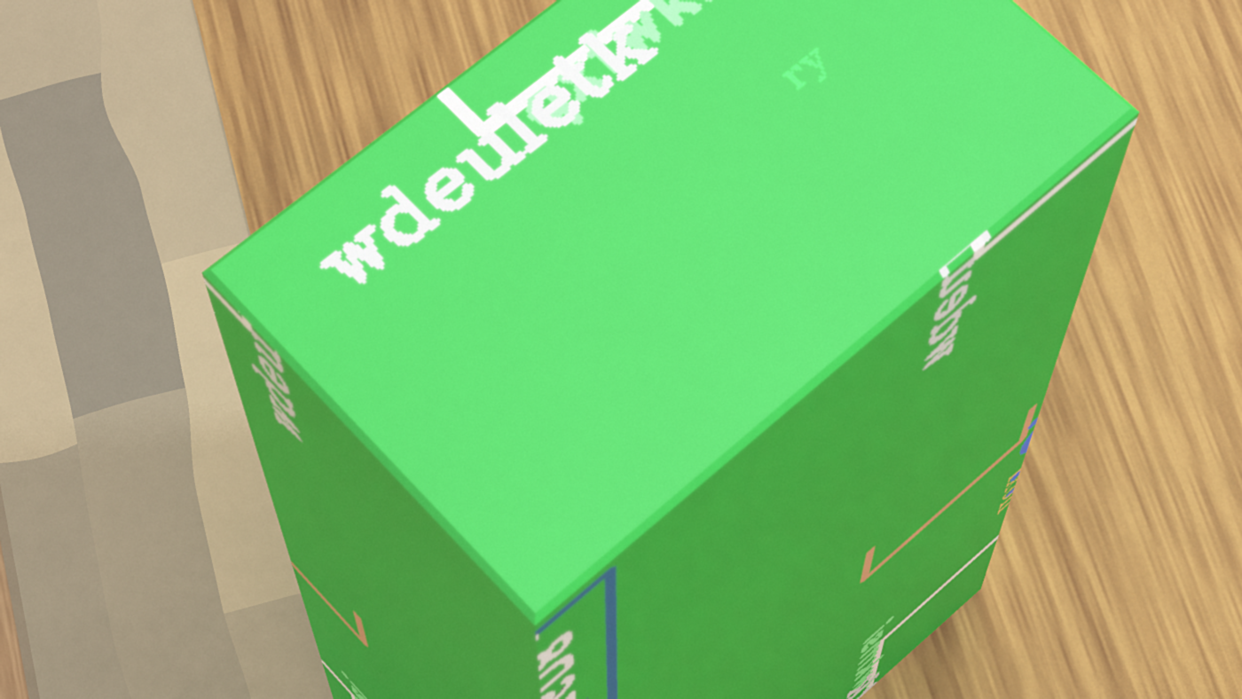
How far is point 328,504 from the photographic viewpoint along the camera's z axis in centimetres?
34.2

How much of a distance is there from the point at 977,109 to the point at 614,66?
0.042 metres

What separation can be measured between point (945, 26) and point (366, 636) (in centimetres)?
12.2

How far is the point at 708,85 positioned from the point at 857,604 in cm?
10.9

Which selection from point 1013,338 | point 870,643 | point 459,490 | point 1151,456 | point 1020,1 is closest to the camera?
point 459,490

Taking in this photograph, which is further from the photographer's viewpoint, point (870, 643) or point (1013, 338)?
point (870, 643)

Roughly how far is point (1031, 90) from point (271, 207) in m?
0.207

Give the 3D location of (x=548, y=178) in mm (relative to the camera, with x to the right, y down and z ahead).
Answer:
(-8, -19, 316)

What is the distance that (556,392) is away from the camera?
0.304 meters

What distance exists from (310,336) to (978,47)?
0.085 m

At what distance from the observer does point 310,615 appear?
0.412 meters

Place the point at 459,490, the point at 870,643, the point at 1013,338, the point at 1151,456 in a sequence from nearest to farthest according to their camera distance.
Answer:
the point at 459,490 → the point at 1013,338 → the point at 870,643 → the point at 1151,456

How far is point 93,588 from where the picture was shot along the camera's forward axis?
1.527 feet

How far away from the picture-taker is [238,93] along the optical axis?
1.658 feet

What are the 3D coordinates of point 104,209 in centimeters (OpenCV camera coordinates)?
(-9.2, -2.5, 49.6)

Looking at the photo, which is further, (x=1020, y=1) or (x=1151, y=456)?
(x=1020, y=1)

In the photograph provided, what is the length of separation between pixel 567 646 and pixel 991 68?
0.083 meters

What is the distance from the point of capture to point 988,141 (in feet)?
1.042

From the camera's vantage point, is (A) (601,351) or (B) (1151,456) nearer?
(A) (601,351)

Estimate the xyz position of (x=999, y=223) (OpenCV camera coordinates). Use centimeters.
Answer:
(4.3, -1.4, 31.3)

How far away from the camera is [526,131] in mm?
318

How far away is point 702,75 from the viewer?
321 millimetres

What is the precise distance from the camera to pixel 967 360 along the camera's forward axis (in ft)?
1.134
